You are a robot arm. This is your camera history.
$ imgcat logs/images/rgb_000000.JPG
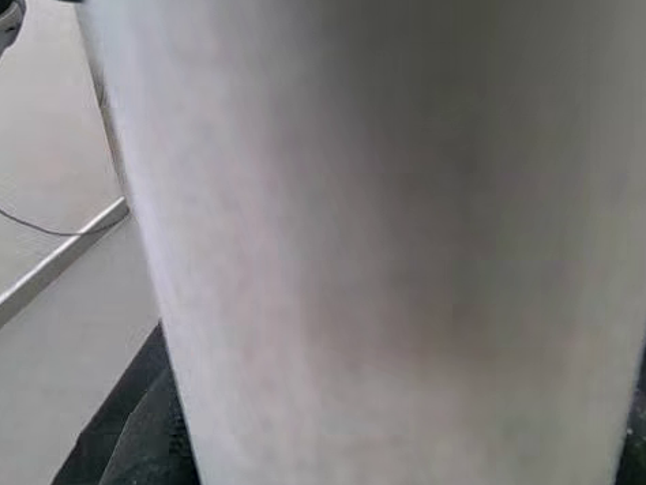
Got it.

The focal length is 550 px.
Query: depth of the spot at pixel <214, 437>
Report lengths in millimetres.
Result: 58 mm
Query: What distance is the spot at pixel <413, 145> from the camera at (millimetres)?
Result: 43 mm
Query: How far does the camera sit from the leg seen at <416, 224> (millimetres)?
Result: 46 mm
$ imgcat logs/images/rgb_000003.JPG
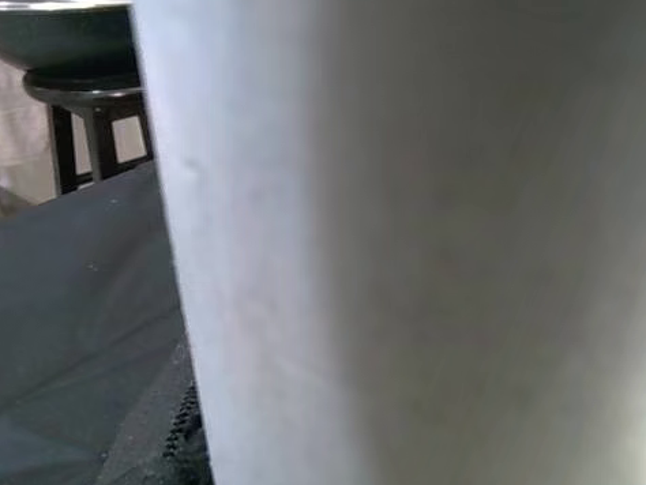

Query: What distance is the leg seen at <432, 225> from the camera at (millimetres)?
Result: 45 mm
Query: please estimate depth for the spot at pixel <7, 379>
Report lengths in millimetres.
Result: 252 mm
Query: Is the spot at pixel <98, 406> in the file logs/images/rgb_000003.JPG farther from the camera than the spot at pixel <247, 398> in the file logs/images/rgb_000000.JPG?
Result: yes
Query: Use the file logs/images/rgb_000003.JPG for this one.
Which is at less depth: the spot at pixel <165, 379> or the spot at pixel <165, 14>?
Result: the spot at pixel <165, 14>
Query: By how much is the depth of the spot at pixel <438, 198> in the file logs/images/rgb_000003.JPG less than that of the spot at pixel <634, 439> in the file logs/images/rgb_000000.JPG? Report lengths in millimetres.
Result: 22 mm
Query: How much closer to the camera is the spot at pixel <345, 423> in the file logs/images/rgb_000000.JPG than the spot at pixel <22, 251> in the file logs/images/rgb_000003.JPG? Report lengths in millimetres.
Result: 291 mm
